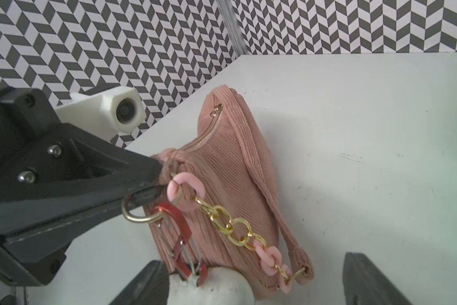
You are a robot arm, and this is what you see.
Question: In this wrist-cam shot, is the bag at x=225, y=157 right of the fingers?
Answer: no

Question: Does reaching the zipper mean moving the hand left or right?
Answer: left

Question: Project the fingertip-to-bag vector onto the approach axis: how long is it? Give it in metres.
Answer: 0.139 m

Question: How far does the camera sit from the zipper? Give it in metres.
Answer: 0.267 m

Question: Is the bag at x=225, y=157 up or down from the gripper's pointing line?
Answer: down

